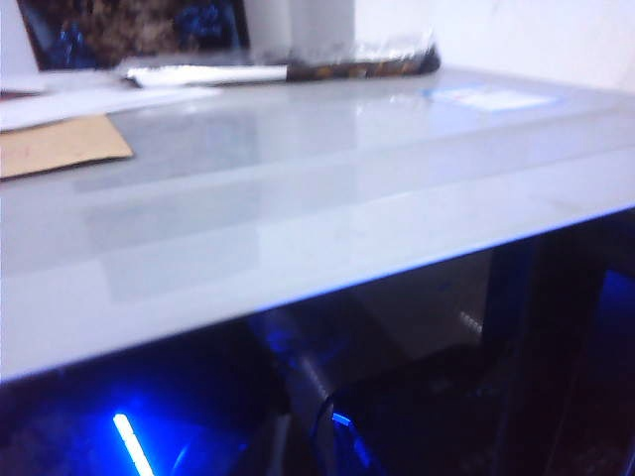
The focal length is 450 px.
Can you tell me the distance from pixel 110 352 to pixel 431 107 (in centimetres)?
17.7

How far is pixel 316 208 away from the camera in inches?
4.26

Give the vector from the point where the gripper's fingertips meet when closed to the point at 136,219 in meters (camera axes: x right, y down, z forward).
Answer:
(-0.035, -0.042, 0.010)

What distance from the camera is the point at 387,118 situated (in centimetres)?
19.0

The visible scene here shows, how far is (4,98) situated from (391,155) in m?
0.235

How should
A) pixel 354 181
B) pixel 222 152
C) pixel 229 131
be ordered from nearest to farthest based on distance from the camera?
1. pixel 354 181
2. pixel 222 152
3. pixel 229 131

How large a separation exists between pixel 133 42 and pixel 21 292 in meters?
0.453

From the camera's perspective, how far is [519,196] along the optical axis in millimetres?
110

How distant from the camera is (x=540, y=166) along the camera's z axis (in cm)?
12.9

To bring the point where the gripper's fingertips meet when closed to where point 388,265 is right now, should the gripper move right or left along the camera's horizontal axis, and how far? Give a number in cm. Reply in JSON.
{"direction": "right", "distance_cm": 2.1}

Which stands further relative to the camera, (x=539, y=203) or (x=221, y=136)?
(x=221, y=136)

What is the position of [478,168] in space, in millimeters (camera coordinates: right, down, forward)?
(44, -20, 130)

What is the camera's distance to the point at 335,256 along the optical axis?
8.8 centimetres

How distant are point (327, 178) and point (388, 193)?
0.064 ft

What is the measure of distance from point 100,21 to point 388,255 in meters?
0.479

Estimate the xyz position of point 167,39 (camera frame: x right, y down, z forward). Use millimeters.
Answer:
(-164, -206, 467)

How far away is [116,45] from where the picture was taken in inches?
17.80

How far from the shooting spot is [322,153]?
147mm

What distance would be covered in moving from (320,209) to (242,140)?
0.070 metres

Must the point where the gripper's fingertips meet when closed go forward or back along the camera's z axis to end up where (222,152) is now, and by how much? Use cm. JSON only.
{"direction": "forward", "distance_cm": 5.6}

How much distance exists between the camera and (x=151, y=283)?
0.268ft

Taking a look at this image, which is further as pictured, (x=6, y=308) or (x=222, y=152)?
(x=222, y=152)

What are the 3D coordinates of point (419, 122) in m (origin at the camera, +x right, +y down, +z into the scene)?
(0.037, -0.047, 0.181)

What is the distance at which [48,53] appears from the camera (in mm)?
428

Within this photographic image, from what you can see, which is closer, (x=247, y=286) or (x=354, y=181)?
(x=247, y=286)

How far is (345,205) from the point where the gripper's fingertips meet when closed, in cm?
5.0

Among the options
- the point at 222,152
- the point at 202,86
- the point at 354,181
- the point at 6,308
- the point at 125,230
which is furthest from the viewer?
the point at 202,86
